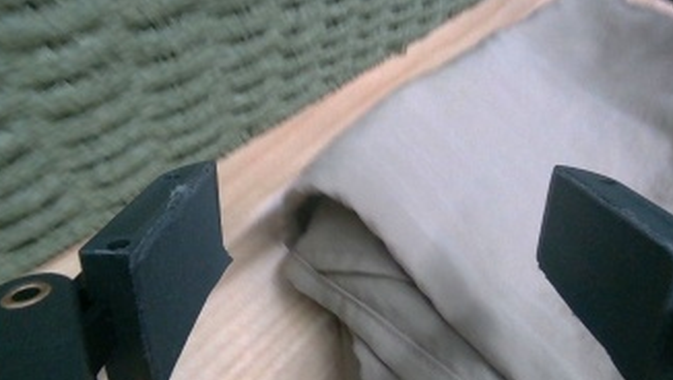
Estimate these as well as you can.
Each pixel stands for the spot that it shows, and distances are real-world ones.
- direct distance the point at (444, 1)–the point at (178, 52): 163 mm
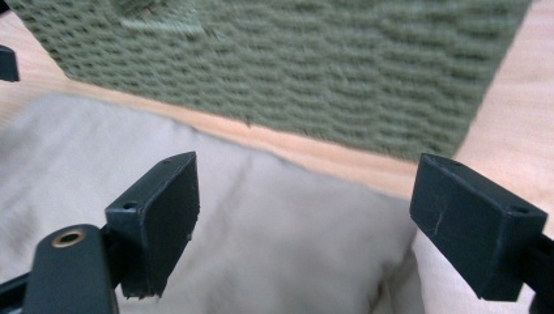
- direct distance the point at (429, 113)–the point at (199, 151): 149 mm
